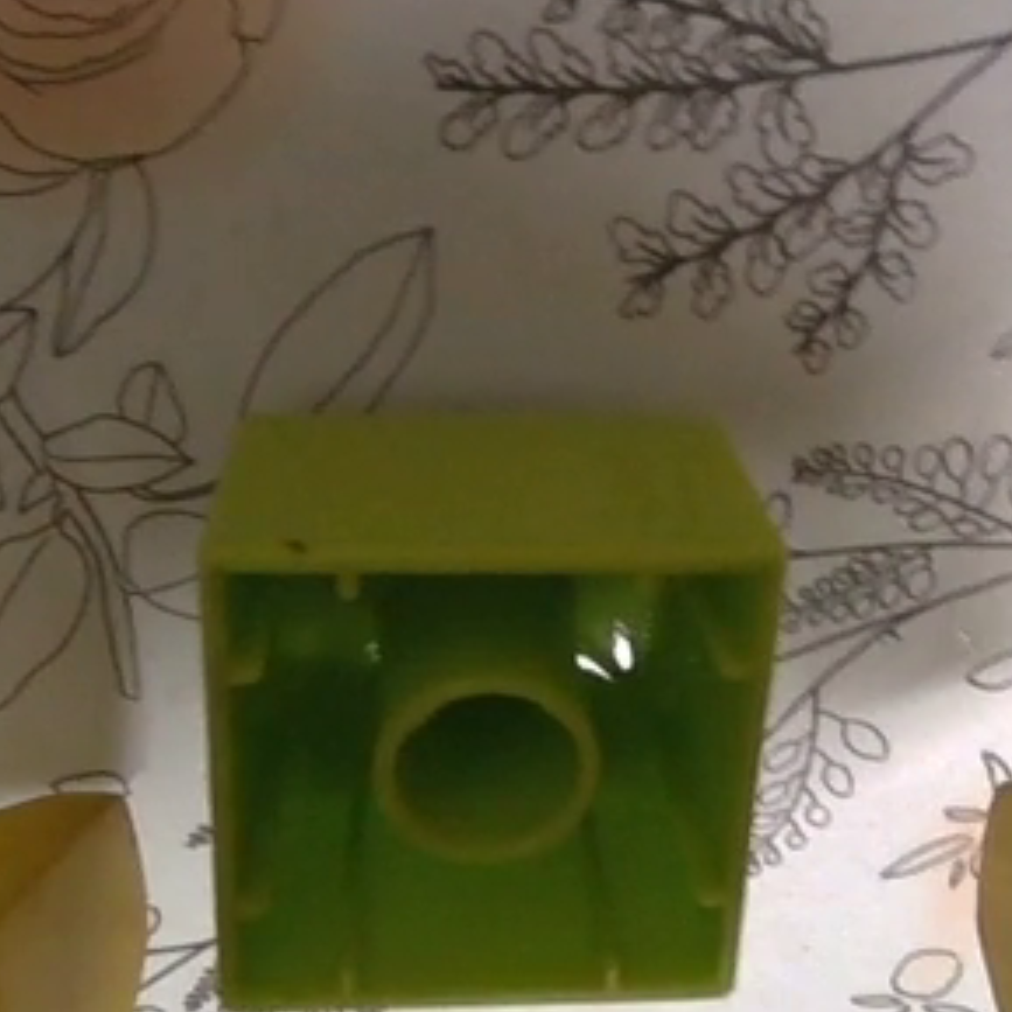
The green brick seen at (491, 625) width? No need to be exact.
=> 3 centimeters
